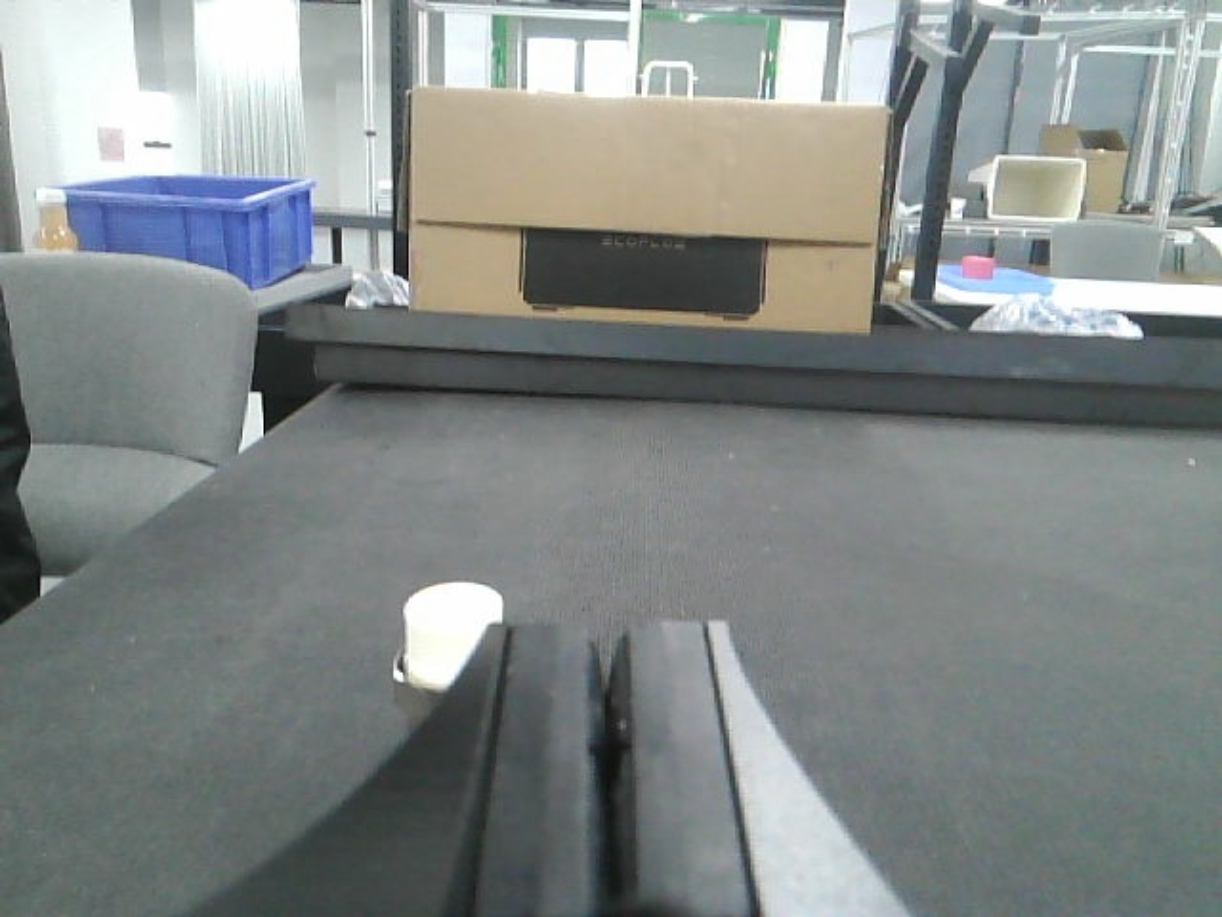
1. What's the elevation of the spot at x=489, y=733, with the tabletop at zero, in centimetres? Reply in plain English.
Measured up from the tabletop, the spot at x=489, y=733 is at 19.2 cm.
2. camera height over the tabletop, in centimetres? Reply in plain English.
The camera is 24.4 cm above the tabletop.
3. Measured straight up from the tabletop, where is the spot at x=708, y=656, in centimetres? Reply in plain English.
Relative to the tabletop, the height of the spot at x=708, y=656 is 19.3 cm.
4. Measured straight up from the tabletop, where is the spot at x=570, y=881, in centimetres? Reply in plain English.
Measured up from the tabletop, the spot at x=570, y=881 is at 19.2 cm.
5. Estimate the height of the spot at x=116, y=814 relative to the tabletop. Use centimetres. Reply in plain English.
Measured up from the tabletop, the spot at x=116, y=814 is at 0.0 cm.
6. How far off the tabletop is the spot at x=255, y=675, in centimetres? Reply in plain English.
The spot at x=255, y=675 is 0.0 cm above the tabletop.
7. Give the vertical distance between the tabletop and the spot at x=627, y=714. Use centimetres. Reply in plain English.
The spot at x=627, y=714 is 19.3 cm above the tabletop.
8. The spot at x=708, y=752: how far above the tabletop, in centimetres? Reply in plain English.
The spot at x=708, y=752 is 19.2 cm above the tabletop.
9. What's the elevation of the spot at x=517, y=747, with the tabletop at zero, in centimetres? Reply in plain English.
Relative to the tabletop, the height of the spot at x=517, y=747 is 19.2 cm.
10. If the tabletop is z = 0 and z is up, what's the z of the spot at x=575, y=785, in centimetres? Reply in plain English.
Relative to the tabletop, the height of the spot at x=575, y=785 is 19.2 cm.
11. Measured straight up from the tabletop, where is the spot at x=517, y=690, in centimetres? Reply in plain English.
The spot at x=517, y=690 is 19.3 cm above the tabletop.
